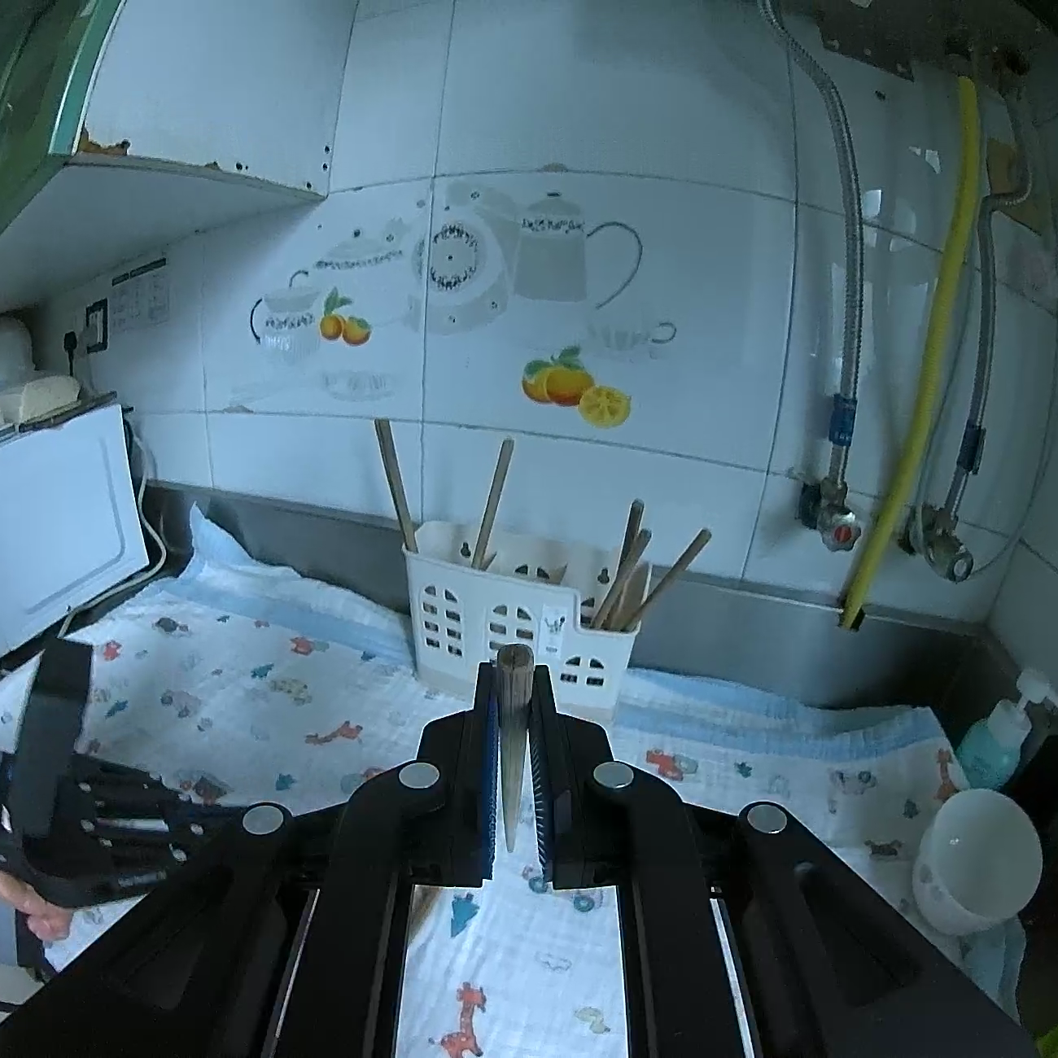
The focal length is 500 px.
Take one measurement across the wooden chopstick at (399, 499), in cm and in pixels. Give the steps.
Real size: about 10.8 cm
Endpoints: (380, 419), (412, 553)
Size in pixels = sqrt((412 - 380)^2 + (553 - 419)^2) = 138 px
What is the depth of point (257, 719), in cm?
38.9
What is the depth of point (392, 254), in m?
0.414
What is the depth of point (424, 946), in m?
0.229
